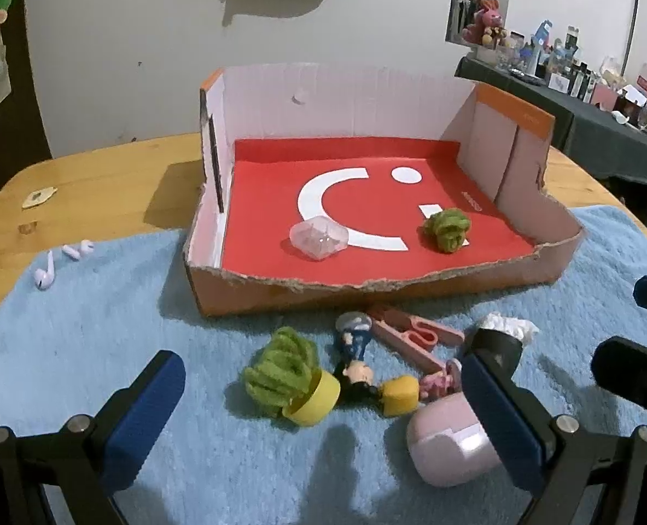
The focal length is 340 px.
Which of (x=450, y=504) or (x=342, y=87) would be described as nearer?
(x=450, y=504)

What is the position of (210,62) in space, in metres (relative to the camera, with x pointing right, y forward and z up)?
(-0.424, 1.051, 0.753)

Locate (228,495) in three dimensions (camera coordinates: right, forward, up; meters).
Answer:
(-0.044, 0.125, -0.109)

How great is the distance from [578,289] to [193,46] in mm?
1328

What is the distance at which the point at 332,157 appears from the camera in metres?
0.350

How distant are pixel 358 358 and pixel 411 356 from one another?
1.30 inches

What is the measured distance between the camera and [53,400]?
0.459 ft

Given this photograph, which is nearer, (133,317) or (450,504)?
(450,504)

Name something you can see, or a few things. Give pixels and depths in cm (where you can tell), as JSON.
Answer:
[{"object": "clear plastic case", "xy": [319, 239]}, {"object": "green yarn ball", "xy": [448, 230], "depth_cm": 23.8}, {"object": "small figurine", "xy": [357, 359], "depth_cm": 17.2}, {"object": "yellow pot", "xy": [314, 401], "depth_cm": 14.0}, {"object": "dark cluttered table", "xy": [612, 129]}, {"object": "blue towel", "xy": [103, 342], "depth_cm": 17.6}]

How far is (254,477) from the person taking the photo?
13.3cm

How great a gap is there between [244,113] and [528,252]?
11.45 inches

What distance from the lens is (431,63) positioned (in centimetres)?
117.5

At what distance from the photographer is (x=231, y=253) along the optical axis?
0.776 feet

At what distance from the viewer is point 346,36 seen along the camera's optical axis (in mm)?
1066

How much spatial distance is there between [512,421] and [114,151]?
1.692 ft

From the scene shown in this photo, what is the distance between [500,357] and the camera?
166 millimetres

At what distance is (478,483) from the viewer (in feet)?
0.424
